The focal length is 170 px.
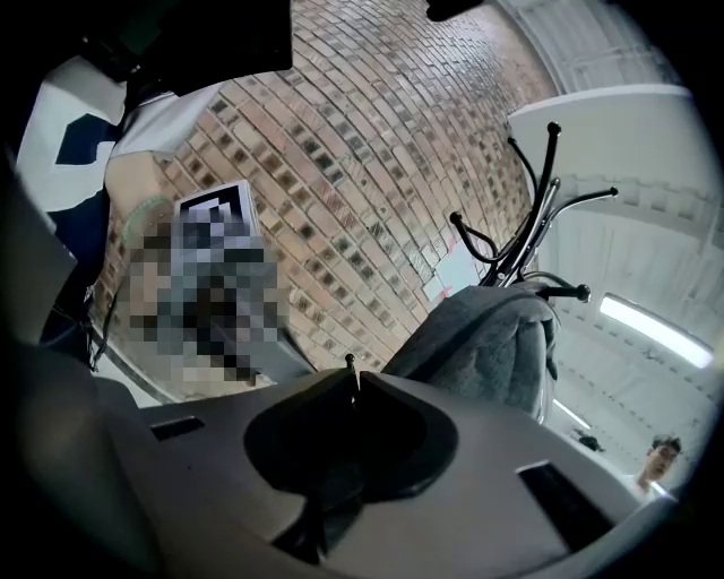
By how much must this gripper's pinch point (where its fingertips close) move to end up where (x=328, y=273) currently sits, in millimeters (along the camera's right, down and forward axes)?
(-97, -98, 456)

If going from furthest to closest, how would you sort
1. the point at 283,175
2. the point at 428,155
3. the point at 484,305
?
the point at 428,155 → the point at 283,175 → the point at 484,305

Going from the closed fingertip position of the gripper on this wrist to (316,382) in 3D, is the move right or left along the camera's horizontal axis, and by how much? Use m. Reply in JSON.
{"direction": "left", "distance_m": 0.018}

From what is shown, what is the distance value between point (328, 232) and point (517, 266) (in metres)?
0.485

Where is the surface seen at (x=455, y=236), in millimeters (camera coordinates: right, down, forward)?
(418, -216, 672)

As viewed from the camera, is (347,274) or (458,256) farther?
(458,256)

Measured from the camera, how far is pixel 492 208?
69.2 centimetres

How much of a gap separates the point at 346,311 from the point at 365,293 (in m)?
0.099

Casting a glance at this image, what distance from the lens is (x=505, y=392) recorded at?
9.0 centimetres

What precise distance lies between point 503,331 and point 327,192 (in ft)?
1.766

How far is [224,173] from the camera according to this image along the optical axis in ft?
1.189

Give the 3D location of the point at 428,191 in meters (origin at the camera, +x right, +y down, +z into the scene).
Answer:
(0.260, -0.360, 0.573)

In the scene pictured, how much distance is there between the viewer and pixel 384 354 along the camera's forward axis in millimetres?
758

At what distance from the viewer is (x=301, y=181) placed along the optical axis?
44.5 centimetres

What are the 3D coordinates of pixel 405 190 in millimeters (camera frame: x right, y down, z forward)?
(163, -341, 547)

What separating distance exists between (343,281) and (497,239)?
86.0cm

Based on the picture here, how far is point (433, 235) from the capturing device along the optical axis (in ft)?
2.089

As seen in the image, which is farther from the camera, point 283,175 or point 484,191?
point 484,191

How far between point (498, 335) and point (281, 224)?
54.3 cm

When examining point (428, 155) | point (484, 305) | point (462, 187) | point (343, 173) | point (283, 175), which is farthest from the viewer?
point (462, 187)

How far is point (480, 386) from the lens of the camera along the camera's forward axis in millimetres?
79

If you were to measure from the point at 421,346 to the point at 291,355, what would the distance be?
0.326ft

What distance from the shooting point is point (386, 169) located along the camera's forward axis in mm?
504

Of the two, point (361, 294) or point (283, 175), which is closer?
point (283, 175)

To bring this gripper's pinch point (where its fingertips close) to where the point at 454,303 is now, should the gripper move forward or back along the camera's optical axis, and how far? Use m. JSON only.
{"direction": "forward", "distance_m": 0.030}

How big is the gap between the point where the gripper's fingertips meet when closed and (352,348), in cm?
62.4

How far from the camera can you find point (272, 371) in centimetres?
11.6
